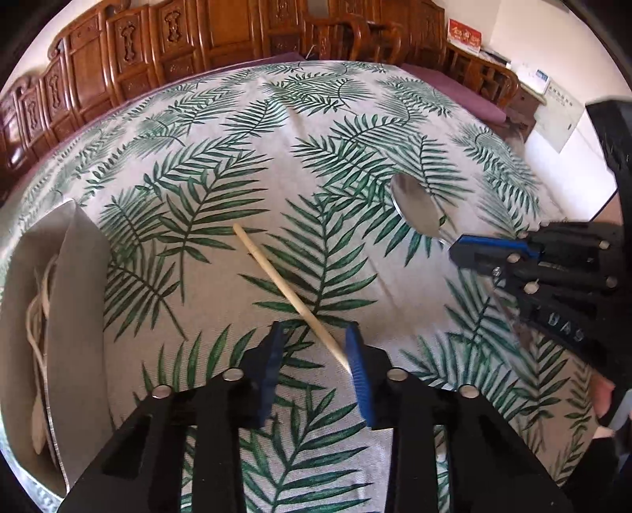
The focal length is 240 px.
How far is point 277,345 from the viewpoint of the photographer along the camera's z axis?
100mm

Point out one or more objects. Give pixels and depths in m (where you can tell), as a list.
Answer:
- desk [316,118]: 0.243 m
- palm-leaf tablecloth [221,158]: 0.203 m
- grey organizer tray [75,284]
- single wooden chopstick [277,282]: 0.142 m

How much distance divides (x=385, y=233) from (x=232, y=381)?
137 mm

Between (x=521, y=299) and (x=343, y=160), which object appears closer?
(x=521, y=299)

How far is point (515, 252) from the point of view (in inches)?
4.04

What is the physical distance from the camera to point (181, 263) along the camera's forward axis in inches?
5.83

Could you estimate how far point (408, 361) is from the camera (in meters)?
0.124

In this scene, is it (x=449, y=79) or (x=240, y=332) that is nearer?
(x=240, y=332)

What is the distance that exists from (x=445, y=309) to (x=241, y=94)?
0.380m

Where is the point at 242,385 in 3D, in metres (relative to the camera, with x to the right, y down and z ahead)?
(-0.025, 0.040, 0.074)

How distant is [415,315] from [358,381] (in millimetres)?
70

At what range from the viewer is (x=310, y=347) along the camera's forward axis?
127 mm

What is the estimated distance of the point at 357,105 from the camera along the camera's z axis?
0.886ft

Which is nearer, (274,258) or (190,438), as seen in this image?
(190,438)

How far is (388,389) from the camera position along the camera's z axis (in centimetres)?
7.2

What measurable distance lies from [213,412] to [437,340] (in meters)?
0.127

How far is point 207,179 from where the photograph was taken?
18.4 centimetres

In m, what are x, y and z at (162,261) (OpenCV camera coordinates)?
(-0.109, -0.005, 0.148)
